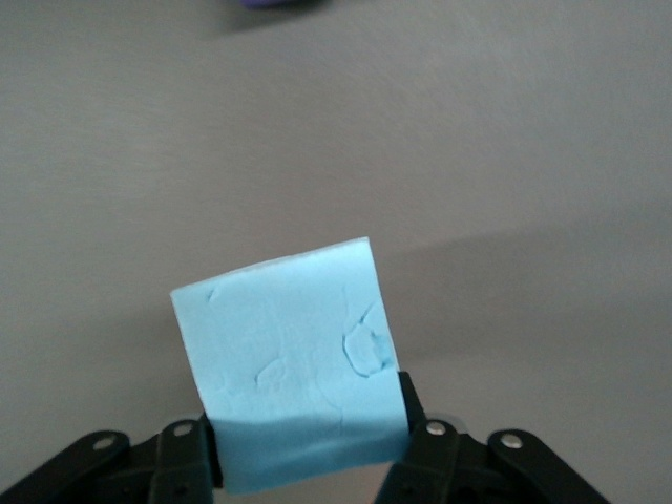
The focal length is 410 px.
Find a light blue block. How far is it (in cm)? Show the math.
Location: (288, 341)
Edge pixels: (268, 261), (321, 473)
Span in pixels = √((321 - 268)² + (473 - 261)²) = 219 px
Physical span ≈ 6.3 cm
Depth = focal length × physical span / span in pixels = 410 × 6.3 / 219 = 11.8 cm
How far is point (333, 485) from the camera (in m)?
0.30
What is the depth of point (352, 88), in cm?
25.6
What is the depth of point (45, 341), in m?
0.29
